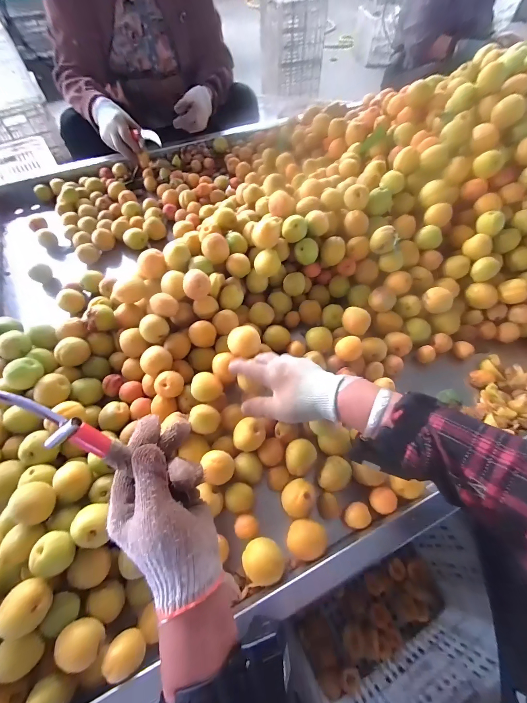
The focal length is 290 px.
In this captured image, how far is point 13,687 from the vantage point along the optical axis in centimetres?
27.6

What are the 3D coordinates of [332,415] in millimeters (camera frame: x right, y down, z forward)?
(76, 71, 321)

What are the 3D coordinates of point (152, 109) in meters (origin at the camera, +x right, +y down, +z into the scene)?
(-0.366, -0.801, 0.960)

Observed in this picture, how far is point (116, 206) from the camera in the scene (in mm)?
703

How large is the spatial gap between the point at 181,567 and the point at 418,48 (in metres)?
1.81

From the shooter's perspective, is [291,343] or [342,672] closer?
[291,343]

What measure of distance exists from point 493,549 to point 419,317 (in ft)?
1.17

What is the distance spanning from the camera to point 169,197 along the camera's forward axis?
71.6 centimetres

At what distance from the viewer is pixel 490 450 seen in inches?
10.04

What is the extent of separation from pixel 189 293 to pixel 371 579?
0.73m

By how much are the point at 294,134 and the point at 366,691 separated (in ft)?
4.06

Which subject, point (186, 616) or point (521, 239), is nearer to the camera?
point (186, 616)

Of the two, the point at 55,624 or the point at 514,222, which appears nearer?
the point at 55,624

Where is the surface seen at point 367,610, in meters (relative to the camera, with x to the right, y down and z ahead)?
(0.224, 0.558, 0.624)

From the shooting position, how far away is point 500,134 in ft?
1.73

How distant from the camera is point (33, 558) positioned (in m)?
0.29

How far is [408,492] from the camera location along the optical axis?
1.237 ft

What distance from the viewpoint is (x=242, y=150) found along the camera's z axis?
828 mm

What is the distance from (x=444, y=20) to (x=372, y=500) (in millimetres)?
1660

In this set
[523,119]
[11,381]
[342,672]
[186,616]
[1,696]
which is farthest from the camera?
[342,672]

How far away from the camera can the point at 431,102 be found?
609 mm

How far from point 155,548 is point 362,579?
0.63 m

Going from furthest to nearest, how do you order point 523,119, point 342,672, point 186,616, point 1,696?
point 342,672 > point 523,119 > point 1,696 > point 186,616
